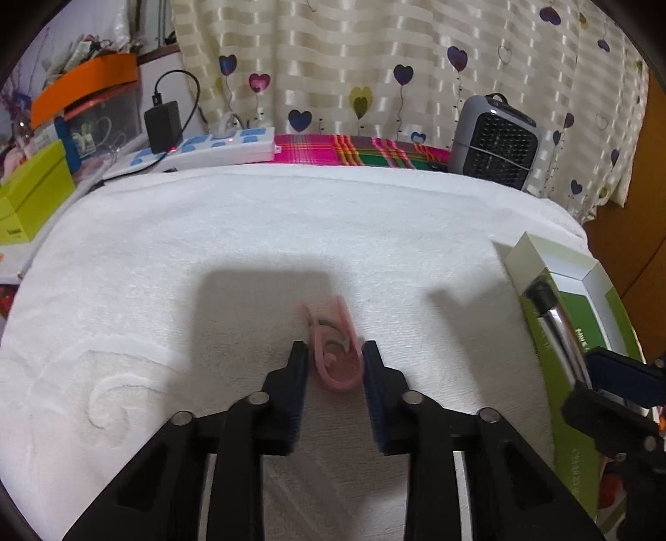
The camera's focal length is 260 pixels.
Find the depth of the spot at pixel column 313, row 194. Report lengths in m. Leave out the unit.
0.206
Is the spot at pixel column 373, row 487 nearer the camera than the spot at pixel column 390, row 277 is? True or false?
True.
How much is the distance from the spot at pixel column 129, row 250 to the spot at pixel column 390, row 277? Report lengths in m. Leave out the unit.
0.193
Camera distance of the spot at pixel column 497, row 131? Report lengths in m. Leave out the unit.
0.219
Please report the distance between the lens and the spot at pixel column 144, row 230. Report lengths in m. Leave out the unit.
0.165
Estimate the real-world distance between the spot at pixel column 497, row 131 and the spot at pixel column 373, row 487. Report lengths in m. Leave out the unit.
0.351
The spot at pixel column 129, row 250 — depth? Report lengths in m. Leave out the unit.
0.150
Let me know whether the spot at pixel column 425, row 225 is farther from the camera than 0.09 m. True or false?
True.
